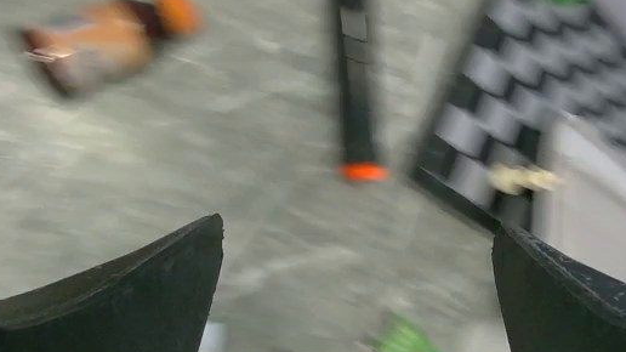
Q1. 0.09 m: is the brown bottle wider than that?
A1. nope

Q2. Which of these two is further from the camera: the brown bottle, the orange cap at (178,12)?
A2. the orange cap

